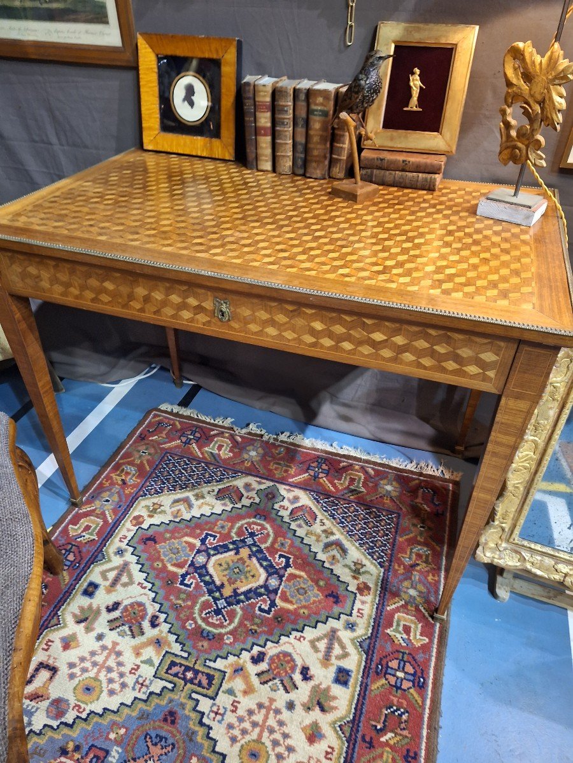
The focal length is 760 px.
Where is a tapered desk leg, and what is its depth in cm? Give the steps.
Location: (500, 451)
Edge pixels: (438, 618), (541, 346)
Size in the image = sqrt((541 - 438)^2 + (618 - 346)^2) = 291 px
Actual size ≈ 56.6 cm
Distance = focal length * actual size / size in the image = 760 * 56.6 / 291 = 147.8 cm
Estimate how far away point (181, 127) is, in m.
2.00
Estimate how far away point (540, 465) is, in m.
1.68
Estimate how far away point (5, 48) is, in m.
2.10
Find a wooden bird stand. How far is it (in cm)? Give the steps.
Location: (355, 183)
Edge pixels: (344, 111), (356, 203)
Size in the image = sqrt((356 - 344)^2 + (203 - 111)^2) = 93 px
Actual size ≈ 21.4 cm
Distance = focal length * actual size / size in the image = 760 * 21.4 / 93 = 174.9 cm
